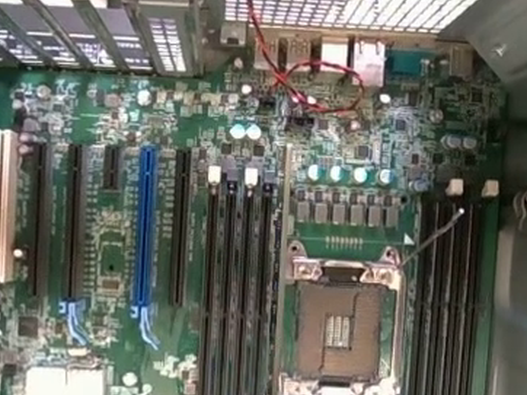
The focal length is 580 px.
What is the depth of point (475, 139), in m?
0.331
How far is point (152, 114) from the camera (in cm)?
32.9
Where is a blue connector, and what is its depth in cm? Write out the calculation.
Position in the image: (140, 309)
Edges: (144, 146), (144, 340)
Apparent size = 340 − 146 = 194 px
True size ≈ 10.8 cm
Distance from the camera = focal length × true size ÷ apparent size = 580 × 10.8 ÷ 194 = 32.3 cm
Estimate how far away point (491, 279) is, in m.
0.336
